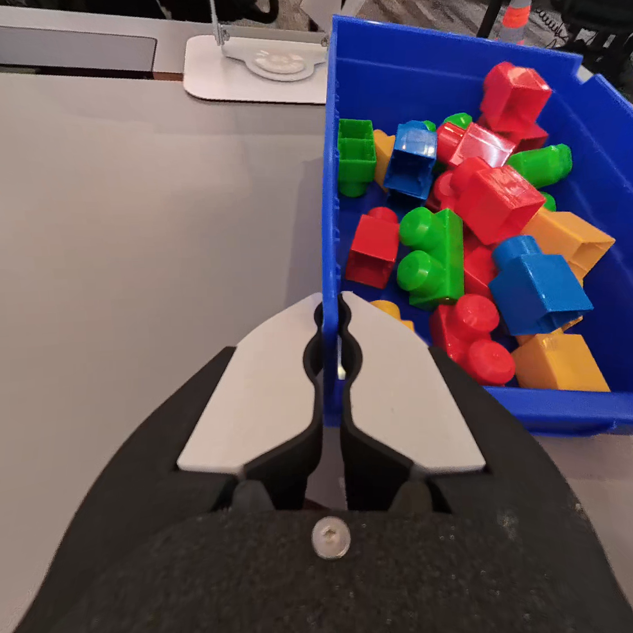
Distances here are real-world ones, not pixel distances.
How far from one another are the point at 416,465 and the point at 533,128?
312mm

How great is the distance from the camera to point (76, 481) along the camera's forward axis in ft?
0.53

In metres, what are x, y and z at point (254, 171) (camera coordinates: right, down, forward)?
(-0.056, -0.134, 0.299)

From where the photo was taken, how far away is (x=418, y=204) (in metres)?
0.26

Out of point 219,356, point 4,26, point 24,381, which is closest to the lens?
point 219,356

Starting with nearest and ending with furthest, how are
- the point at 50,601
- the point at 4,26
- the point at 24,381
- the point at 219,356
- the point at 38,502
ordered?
1. the point at 50,601
2. the point at 219,356
3. the point at 38,502
4. the point at 24,381
5. the point at 4,26

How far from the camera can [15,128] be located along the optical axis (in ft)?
0.99

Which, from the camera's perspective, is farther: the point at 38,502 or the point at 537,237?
the point at 537,237

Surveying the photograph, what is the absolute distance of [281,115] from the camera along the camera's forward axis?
356 mm

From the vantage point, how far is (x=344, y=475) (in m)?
0.17

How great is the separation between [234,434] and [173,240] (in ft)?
0.71

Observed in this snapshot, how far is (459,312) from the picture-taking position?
0.602ft

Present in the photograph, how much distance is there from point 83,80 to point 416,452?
48.5 cm

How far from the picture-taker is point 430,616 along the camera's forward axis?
4.0cm

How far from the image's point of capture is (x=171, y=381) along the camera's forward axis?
19.0 centimetres

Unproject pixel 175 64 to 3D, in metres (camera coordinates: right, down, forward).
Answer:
(-0.167, -0.303, 0.395)

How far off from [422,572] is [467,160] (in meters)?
0.24

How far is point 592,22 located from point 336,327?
10.074 feet

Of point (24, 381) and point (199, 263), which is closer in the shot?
point (24, 381)

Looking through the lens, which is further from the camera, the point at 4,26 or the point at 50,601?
the point at 4,26

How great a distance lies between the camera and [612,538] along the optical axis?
0.518 ft

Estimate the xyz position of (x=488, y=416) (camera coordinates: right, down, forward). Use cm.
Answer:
(4.0, 2.3, 7.0)

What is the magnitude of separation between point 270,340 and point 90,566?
61mm
